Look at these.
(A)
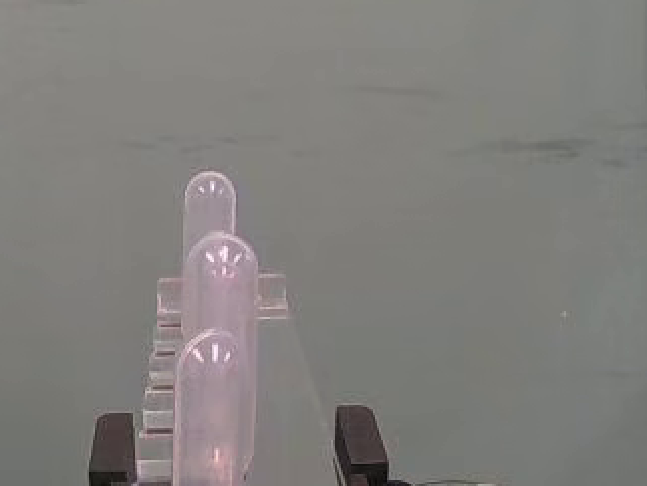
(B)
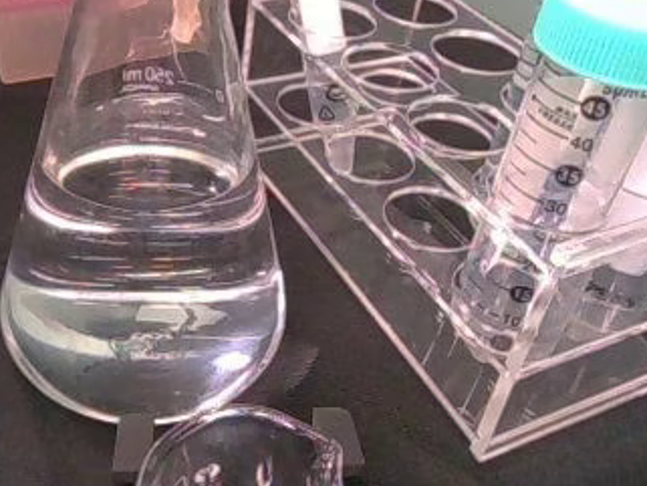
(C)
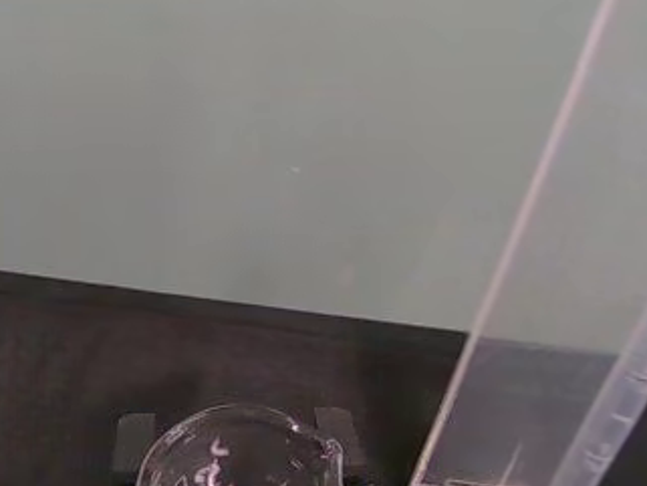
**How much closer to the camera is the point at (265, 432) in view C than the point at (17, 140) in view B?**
15.4 centimetres

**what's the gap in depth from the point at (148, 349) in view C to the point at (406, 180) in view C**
44.2 centimetres

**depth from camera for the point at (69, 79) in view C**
64.3 centimetres

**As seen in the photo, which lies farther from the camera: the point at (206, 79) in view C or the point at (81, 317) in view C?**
The point at (206, 79) in view C

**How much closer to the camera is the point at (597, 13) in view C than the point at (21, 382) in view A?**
12.3 centimetres

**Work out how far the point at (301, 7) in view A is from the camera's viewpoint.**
66.8 centimetres

